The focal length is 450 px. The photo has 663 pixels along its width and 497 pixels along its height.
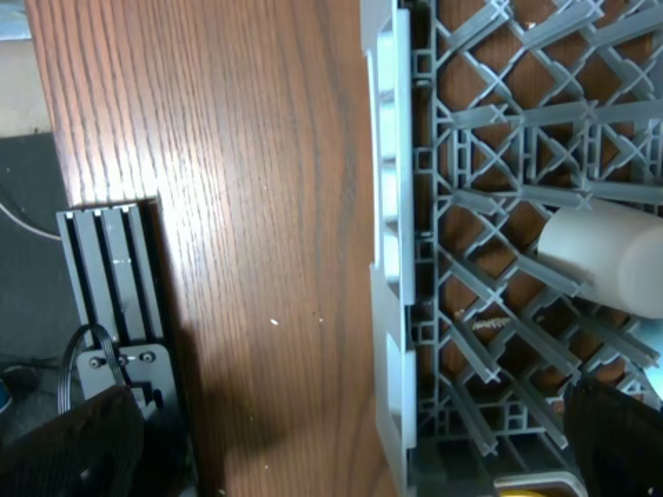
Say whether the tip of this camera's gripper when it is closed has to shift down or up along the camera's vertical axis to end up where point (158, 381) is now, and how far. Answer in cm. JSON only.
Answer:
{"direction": "down", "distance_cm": 6.7}

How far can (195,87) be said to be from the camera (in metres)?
0.33

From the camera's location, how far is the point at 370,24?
284 millimetres

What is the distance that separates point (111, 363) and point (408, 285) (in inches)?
8.89

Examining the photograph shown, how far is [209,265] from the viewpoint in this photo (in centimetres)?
35.6

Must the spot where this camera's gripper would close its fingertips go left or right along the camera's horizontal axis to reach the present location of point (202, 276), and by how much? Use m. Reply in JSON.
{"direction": "left", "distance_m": 0.104}

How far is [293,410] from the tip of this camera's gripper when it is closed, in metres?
0.31

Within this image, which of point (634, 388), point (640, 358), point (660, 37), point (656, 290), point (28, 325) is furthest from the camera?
point (28, 325)

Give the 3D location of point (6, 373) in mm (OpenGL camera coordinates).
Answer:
(-901, -347, -1259)

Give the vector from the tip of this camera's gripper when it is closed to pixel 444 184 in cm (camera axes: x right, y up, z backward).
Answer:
(8.1, 8.1, -23.2)

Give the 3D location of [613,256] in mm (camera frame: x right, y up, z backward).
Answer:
(165, -4, -255)

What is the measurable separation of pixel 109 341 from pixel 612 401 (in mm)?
338

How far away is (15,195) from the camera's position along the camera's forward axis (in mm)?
1171

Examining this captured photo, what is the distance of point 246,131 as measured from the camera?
336 millimetres

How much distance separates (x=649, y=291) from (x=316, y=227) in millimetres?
223

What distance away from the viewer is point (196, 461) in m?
0.37

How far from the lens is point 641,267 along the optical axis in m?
0.25

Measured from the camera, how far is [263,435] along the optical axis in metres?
0.39

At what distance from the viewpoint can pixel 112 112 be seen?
1.088ft

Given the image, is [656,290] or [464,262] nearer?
[656,290]

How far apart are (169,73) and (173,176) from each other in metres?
0.07

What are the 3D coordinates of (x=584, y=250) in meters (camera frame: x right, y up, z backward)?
(0.162, -0.001, -0.280)

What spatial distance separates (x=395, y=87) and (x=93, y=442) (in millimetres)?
206

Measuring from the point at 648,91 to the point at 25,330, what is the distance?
1.45 meters

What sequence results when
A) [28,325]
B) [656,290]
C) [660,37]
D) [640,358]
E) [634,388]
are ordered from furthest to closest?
[28,325]
[634,388]
[660,37]
[640,358]
[656,290]

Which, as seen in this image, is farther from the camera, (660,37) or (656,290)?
(660,37)
